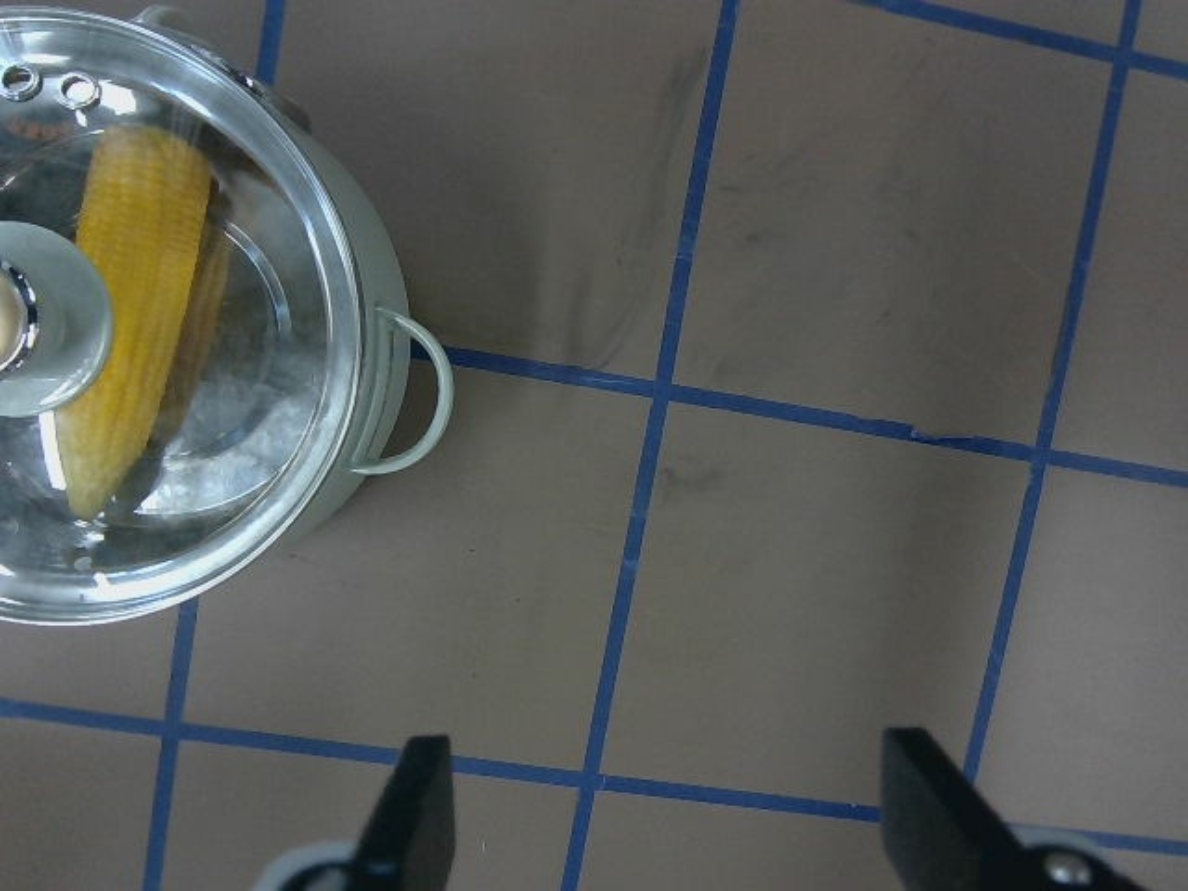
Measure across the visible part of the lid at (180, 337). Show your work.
Real size ≈ 22.6 cm
Edge pixels: (180, 43), (180, 598)
Size in pixels = 598 - 43 = 555 px
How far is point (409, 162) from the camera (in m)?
0.472
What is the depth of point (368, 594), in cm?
49.4
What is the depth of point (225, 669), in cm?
49.0
